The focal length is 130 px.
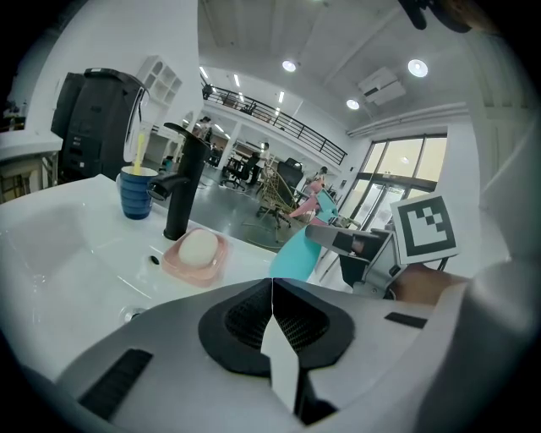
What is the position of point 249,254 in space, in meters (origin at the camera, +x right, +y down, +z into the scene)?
(-0.047, 0.086, 0.273)

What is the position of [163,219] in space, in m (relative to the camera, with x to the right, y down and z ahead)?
(-0.233, 0.007, 0.230)

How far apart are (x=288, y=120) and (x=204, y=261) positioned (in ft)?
20.423

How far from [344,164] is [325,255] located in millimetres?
5036

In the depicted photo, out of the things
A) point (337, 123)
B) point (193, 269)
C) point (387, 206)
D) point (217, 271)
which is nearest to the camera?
point (193, 269)

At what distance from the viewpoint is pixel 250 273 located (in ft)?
0.752

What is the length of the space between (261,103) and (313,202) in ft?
20.452

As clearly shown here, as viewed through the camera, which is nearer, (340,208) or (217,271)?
(217,271)

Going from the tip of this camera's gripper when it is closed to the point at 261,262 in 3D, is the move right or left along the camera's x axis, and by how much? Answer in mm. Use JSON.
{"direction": "left", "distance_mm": 28}

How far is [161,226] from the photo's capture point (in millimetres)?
214

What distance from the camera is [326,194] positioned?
8.09 inches

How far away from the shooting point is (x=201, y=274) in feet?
0.559

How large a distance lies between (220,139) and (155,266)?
20.099 feet

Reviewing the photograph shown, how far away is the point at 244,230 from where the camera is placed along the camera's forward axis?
143.5cm

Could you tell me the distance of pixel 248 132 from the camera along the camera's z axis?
4.852m

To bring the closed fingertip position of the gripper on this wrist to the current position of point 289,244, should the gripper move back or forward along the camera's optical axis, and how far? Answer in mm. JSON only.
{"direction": "forward", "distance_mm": 128}

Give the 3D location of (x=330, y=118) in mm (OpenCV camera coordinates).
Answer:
(2660, -4326, 4555)

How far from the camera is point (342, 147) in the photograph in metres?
4.983

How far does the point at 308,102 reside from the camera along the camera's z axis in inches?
168.93

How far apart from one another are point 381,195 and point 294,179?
3.561 meters

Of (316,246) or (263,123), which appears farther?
(263,123)

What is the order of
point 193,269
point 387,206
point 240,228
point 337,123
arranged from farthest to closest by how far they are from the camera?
point 337,123
point 387,206
point 240,228
point 193,269

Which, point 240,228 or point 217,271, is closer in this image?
point 217,271

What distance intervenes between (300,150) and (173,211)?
5.754 m

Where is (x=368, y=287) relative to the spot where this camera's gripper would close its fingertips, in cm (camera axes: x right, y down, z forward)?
(10.8, 3.1, 0.8)

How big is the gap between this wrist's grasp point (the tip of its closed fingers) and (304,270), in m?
0.141

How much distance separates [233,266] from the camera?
0.226 m
